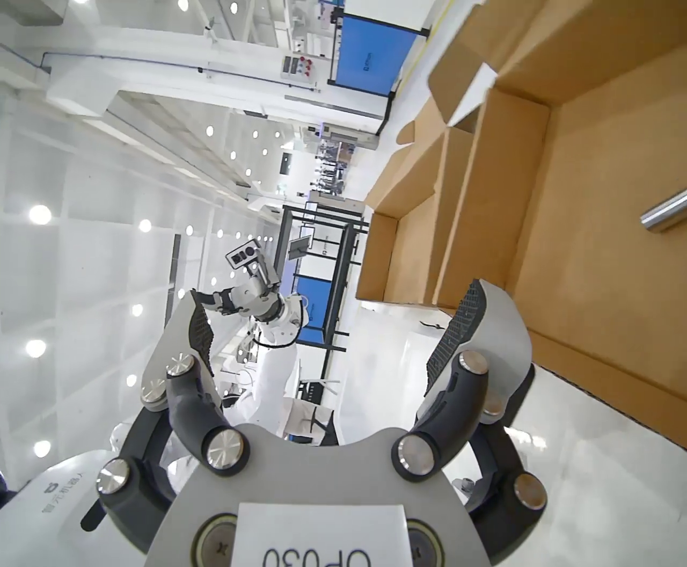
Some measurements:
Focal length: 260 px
### Does the camera see point x=188, y=334 from a shorter distance than point x=128, y=247?
Yes.

### Okay, point x=182, y=271 versus point x=536, y=340: which one's closer to the camera?
Pretty sure it's point x=536, y=340.

### Measure point x=344, y=107 to point x=498, y=357, straight line.
It's about 449.8 centimeters.

### Find the depth of point x=567, y=276.
It's roughly 18.7 centimeters from the lens.

